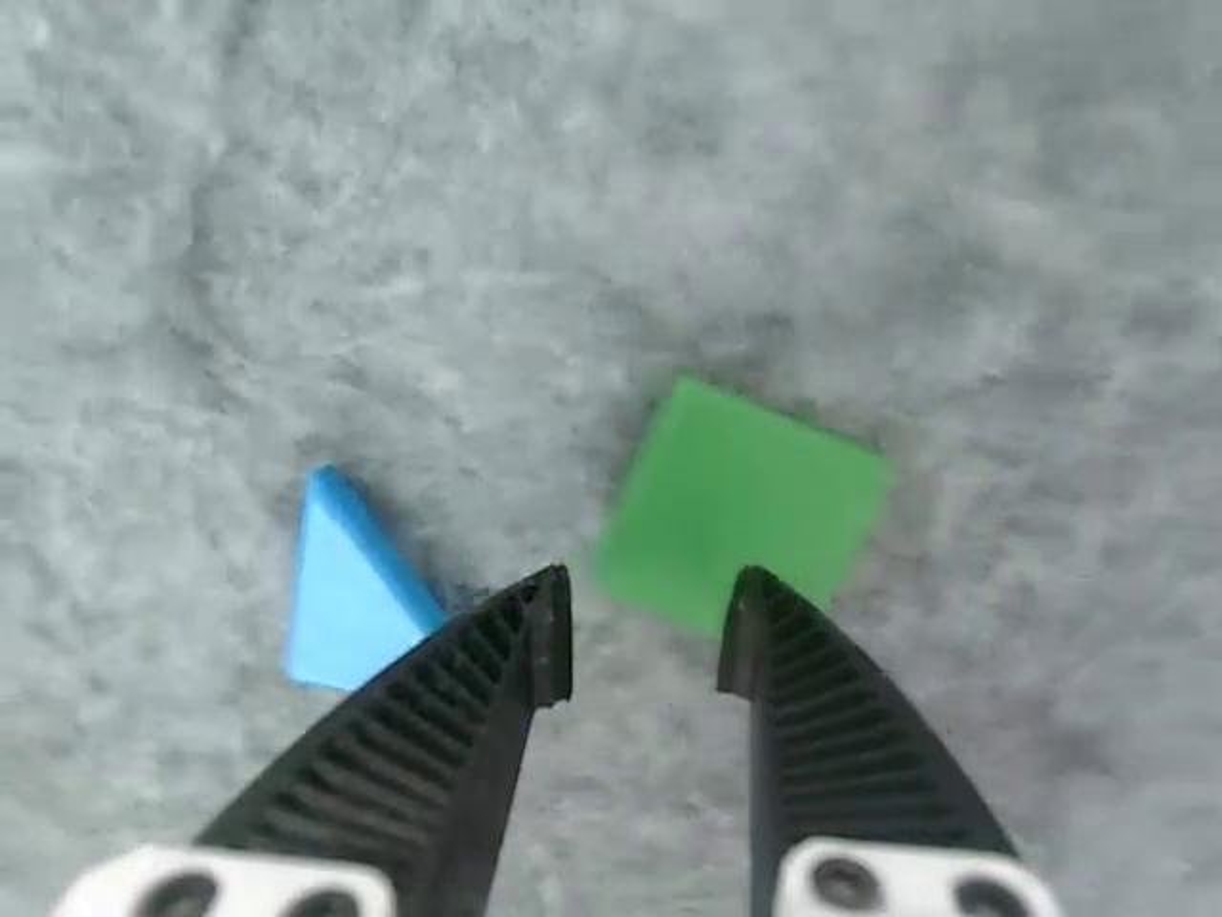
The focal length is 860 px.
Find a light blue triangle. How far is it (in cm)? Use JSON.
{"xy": [348, 583], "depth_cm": 13.2}
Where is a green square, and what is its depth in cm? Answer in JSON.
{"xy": [745, 501], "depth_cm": 12.9}
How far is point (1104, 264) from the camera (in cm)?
13.1
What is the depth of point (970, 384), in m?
0.135
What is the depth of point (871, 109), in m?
0.124
